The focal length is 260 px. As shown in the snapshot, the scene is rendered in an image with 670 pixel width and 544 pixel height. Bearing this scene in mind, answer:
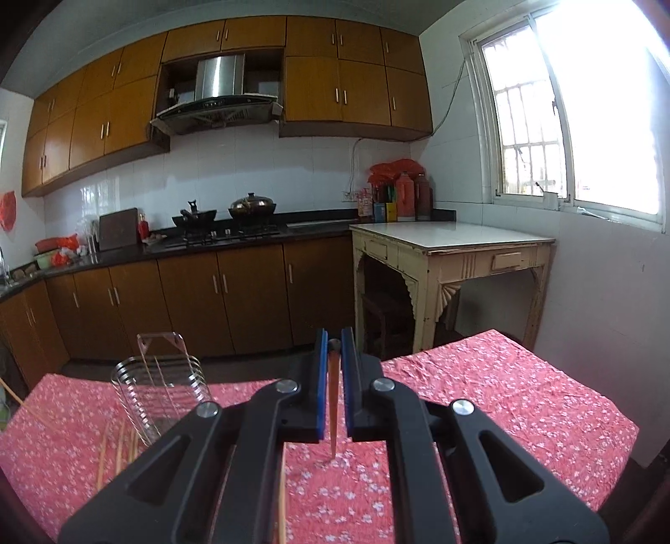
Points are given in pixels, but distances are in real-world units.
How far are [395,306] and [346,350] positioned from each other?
110.2 centimetres

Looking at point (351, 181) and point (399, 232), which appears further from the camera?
point (351, 181)

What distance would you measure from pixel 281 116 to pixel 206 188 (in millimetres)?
753

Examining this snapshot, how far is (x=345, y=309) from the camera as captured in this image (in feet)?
5.167

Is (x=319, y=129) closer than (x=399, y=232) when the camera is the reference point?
No

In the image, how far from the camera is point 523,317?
113.1 cm

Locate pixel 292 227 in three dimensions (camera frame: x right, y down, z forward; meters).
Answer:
(-0.280, -0.305, 1.699)

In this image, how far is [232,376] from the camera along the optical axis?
1316 millimetres

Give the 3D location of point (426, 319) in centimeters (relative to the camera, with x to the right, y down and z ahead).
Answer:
(29.1, 14.6, 76.8)

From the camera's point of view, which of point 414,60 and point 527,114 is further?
point 414,60

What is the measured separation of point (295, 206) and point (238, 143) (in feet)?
2.154

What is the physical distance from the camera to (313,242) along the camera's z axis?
141.2 centimetres

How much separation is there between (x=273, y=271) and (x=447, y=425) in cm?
138.0

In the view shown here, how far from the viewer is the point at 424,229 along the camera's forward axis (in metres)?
1.130

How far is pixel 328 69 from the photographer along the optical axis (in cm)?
132.2

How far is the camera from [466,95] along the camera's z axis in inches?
47.32

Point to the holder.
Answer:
[161,388]

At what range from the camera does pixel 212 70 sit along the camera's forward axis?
116.1cm
